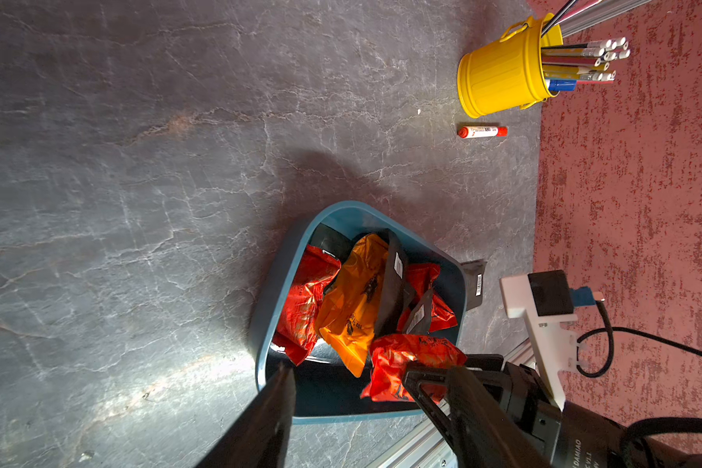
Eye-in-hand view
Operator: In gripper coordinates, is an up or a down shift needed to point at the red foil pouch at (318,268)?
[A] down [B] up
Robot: [A] down
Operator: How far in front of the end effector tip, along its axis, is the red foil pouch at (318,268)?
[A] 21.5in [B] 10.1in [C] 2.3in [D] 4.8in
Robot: [D] 4.8in
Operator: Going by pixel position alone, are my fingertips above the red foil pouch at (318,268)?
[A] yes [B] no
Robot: [B] no
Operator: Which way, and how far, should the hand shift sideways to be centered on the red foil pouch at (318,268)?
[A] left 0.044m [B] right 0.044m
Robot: [A] left 0.044m
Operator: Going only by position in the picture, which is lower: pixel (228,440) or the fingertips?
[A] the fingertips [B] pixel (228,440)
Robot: [B] pixel (228,440)
